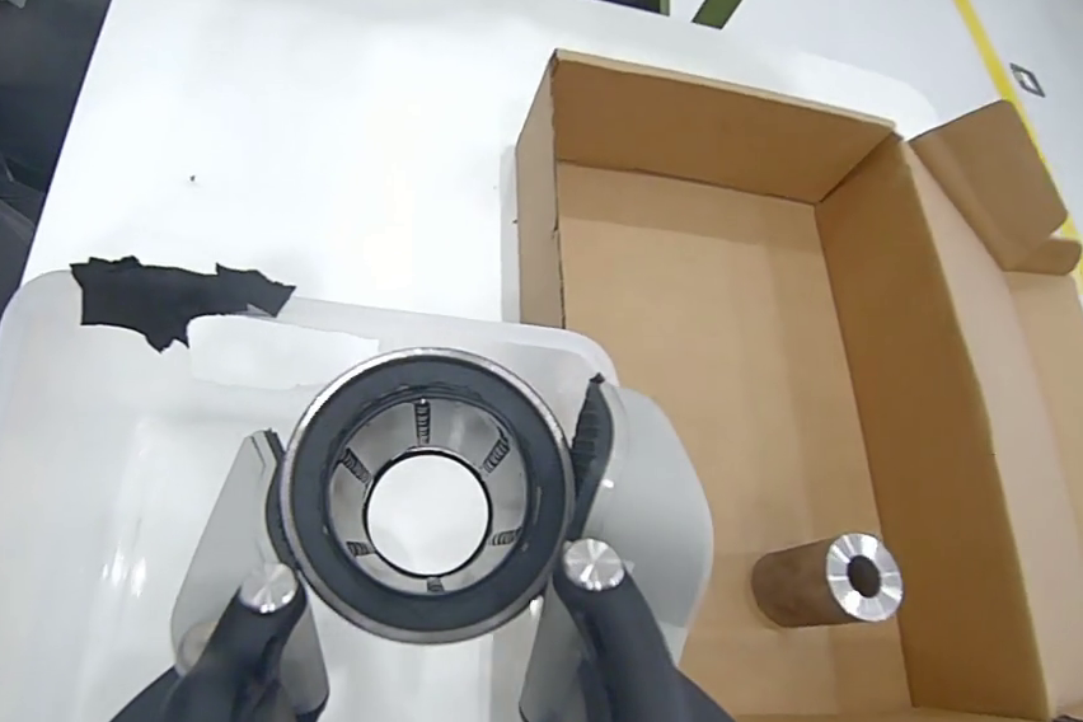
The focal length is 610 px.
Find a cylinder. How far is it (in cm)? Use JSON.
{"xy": [837, 581], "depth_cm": 25.3}
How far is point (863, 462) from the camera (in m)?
0.335
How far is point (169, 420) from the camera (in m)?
0.276
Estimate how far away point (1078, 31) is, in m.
1.963
